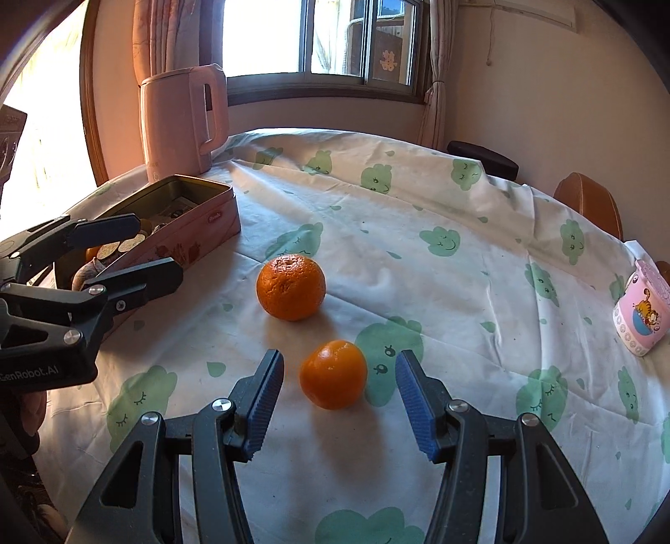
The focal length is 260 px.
If this image were a map with north pointing up, which of the smaller orange at pixel (333, 375) or the large orange at pixel (292, 282) would lie further north?
the large orange
Reading the image line by line, starting at the top like a page of text, which of the smaller orange at pixel (333, 375) or the large orange at pixel (292, 282) comes later?
the smaller orange
